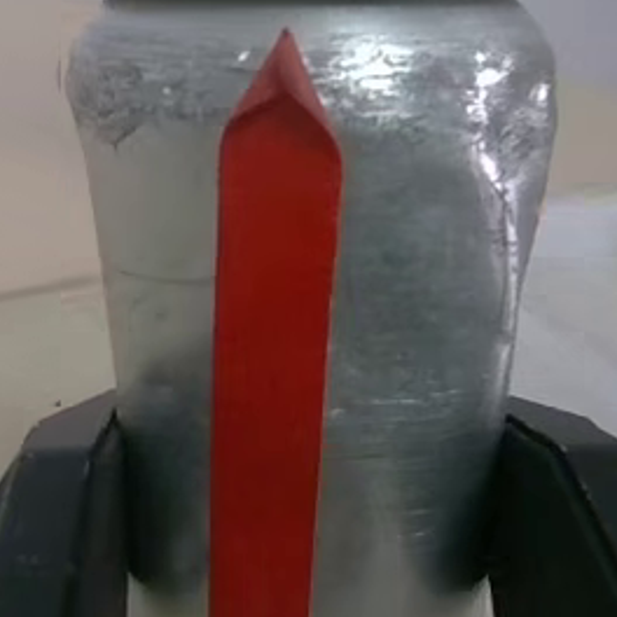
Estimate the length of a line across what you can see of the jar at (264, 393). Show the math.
True span: about 3.5 cm
Edges: (118, 396), (506, 390)
Span in pixels = sqrt((506 - 118)^2 + (396 - 390)^2) = 388 px
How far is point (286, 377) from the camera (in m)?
0.074
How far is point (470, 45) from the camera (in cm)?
7.2
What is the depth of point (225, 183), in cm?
7.1
